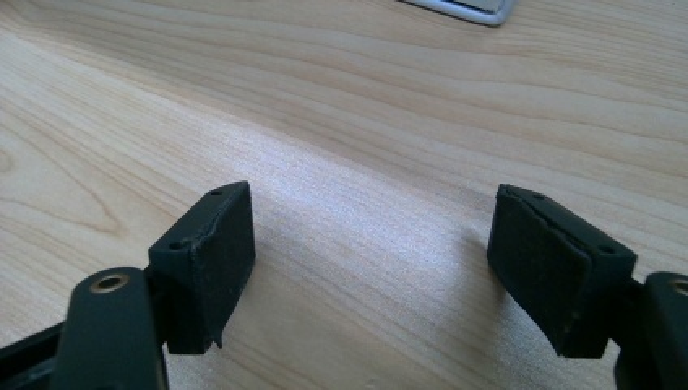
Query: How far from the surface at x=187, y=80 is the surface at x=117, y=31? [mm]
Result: approx 47 mm
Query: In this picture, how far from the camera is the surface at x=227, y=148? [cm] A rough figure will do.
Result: Its depth is about 12 cm.
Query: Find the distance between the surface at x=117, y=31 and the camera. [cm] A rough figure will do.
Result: It's roughly 15 cm from the lens.
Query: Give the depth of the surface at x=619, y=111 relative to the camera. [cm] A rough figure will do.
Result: It's about 13 cm away.
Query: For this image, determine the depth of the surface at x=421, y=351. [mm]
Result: Somewhere near 92 mm.
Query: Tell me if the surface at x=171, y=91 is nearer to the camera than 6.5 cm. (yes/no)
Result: no
